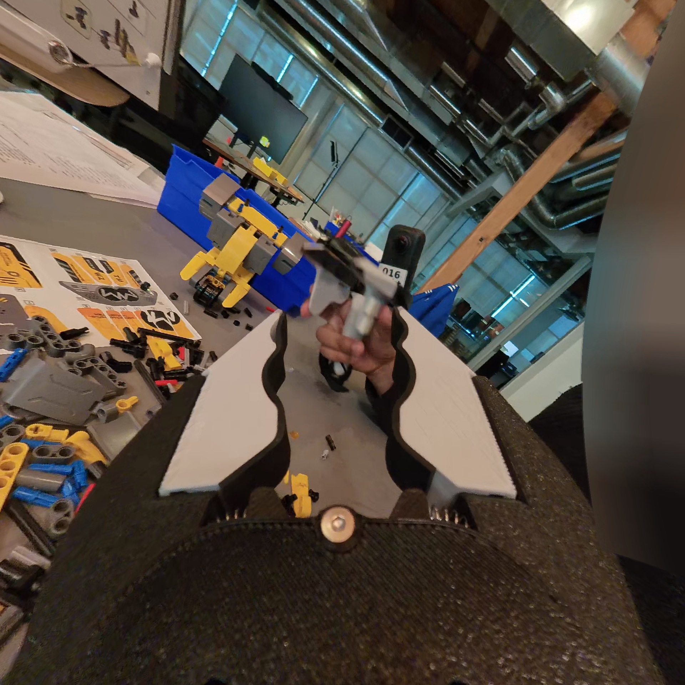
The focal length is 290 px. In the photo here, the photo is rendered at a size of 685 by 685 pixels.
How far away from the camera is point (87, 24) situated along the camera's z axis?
0.203m

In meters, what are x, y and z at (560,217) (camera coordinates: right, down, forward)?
(2.524, -1.449, 3.330)

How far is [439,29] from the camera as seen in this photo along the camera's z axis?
132.45 inches

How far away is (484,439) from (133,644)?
0.244 feet

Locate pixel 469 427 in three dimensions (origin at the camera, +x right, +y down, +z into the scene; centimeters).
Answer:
(3.3, 2.2, 7.5)

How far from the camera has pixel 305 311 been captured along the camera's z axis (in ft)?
1.058

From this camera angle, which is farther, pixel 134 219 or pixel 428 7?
pixel 428 7

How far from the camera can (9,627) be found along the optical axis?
9.8 cm

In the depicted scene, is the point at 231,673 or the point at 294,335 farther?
the point at 294,335

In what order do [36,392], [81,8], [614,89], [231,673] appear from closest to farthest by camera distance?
[231,673] → [36,392] → [81,8] → [614,89]

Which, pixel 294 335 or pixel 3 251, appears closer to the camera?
pixel 3 251

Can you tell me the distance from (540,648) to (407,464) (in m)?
0.036

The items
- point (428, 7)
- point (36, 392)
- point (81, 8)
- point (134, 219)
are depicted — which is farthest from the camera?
point (428, 7)

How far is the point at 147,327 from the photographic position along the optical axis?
0.257 metres

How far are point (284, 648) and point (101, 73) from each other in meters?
0.366

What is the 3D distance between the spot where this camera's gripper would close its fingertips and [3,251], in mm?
271

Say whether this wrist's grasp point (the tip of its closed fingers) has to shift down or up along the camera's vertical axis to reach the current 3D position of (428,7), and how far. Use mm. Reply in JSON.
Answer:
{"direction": "up", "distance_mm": 3592}

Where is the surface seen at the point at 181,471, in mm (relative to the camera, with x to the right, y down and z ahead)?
(-36, 29, 65)

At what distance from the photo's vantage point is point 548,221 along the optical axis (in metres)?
3.482

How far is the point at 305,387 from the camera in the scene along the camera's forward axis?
0.358 m

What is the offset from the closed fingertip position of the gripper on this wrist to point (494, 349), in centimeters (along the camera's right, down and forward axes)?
(199.0, 11.0, 361.5)

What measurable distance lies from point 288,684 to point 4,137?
1.843ft

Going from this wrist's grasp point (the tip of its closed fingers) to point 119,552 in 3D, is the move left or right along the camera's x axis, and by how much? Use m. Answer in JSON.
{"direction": "left", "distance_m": 0.040}

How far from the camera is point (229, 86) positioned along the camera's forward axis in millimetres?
4778

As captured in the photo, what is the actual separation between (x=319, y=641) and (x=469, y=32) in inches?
185.16

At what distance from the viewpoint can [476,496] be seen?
0.061m

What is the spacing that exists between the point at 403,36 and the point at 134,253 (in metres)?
5.132
